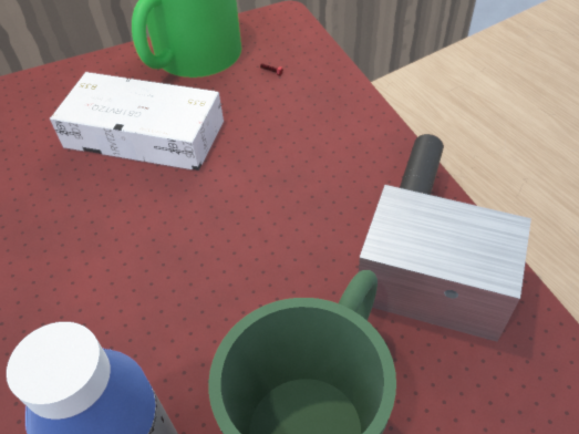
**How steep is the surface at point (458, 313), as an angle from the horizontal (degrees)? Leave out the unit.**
90

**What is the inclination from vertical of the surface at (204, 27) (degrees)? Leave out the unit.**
1

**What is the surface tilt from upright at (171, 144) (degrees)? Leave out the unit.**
1

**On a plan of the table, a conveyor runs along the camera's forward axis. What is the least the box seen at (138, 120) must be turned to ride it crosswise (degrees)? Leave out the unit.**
15

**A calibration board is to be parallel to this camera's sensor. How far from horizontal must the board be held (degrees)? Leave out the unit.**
40

